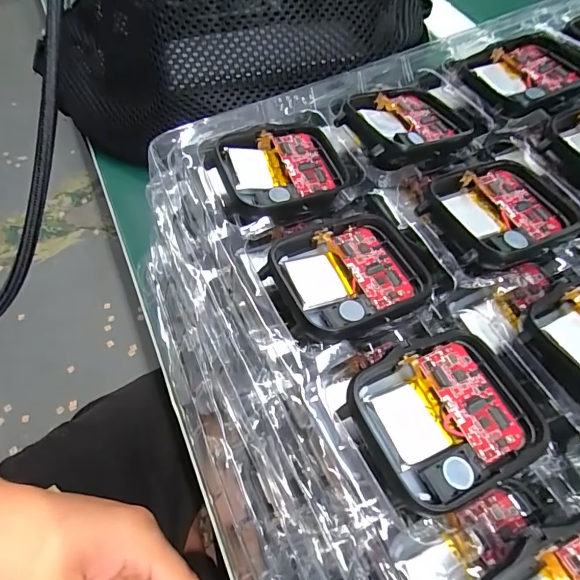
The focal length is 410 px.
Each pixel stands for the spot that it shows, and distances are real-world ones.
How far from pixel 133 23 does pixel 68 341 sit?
88.8 centimetres

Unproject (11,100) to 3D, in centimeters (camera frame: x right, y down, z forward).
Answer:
(-89.8, -61.0, 131.4)

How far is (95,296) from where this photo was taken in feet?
3.315

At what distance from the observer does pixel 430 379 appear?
109 mm

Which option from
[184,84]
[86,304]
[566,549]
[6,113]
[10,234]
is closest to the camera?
[566,549]

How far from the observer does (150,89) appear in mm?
254

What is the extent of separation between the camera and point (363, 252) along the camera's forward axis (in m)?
0.133

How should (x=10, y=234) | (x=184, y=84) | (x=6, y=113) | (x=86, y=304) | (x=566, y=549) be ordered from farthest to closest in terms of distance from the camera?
1. (x=6, y=113)
2. (x=10, y=234)
3. (x=86, y=304)
4. (x=184, y=84)
5. (x=566, y=549)

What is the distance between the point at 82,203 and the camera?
3.751 ft

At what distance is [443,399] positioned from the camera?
0.107 meters

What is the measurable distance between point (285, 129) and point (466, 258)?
0.264 feet

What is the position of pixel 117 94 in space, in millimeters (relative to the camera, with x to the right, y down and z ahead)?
(-113, -128, 271)

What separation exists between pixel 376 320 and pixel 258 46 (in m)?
0.197

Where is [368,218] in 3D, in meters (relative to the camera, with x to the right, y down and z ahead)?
(0.026, -0.023, 0.138)

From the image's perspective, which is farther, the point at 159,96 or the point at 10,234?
the point at 10,234

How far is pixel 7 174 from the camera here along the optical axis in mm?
1292

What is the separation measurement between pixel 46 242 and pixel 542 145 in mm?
1170

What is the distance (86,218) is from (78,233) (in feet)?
0.176

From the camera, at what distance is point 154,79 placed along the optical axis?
250mm

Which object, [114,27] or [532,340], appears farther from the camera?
[114,27]

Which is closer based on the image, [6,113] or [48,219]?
[48,219]

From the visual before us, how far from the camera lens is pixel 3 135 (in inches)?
49.37

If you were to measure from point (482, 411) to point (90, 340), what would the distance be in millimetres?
1022
